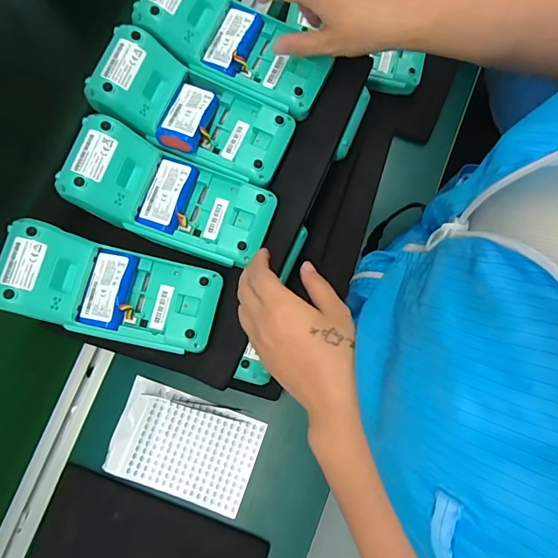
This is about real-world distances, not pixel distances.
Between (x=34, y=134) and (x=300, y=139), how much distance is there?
2.044 ft

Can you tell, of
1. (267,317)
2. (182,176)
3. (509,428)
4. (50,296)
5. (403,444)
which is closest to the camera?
(509,428)

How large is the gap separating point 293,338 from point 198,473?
0.966 feet

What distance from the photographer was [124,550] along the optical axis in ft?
1.544

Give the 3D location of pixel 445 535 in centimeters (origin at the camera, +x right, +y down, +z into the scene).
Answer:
(6.6, 10.2, 16.6)

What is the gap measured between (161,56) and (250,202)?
6.04 inches

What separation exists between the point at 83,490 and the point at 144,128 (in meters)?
0.398

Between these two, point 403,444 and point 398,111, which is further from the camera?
point 398,111

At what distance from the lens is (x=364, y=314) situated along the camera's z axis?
307 mm

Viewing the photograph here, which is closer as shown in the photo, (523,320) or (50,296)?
(523,320)

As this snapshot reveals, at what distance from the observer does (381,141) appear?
557 mm

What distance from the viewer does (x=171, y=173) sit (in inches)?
15.55

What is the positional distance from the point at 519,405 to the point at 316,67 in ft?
1.129

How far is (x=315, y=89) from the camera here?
40.2 cm

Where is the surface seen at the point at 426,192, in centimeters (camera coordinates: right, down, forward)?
(21.4, -12.4, 63.2)

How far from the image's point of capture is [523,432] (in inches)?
6.04

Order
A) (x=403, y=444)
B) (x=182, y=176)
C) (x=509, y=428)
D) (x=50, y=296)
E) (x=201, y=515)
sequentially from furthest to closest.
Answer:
(x=201, y=515), (x=182, y=176), (x=50, y=296), (x=403, y=444), (x=509, y=428)

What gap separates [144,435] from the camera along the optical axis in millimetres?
498

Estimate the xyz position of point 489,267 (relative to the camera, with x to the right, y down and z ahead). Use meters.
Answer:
(0.087, -0.005, 0.177)

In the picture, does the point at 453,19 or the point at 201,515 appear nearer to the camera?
the point at 453,19

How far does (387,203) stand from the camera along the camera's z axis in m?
0.644

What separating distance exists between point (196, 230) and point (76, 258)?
10.3 centimetres

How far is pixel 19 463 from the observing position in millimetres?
1152
